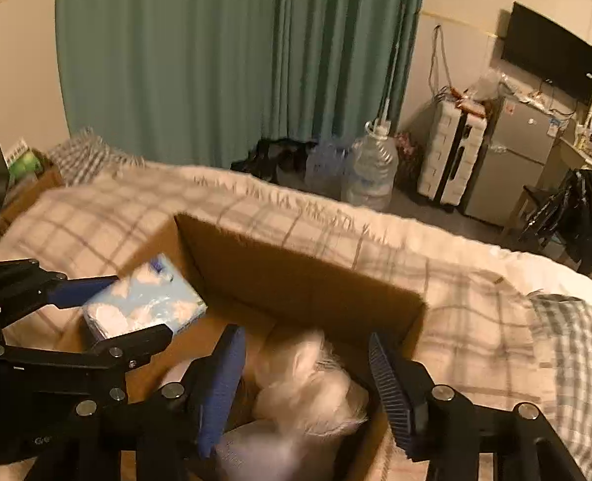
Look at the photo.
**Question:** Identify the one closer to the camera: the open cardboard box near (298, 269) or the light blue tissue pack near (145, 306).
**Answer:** The light blue tissue pack sits closer.

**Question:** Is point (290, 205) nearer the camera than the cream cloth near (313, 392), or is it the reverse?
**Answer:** The nearer one is the cream cloth near (313, 392).

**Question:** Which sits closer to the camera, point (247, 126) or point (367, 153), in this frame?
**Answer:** Pretty sure it's point (367, 153).

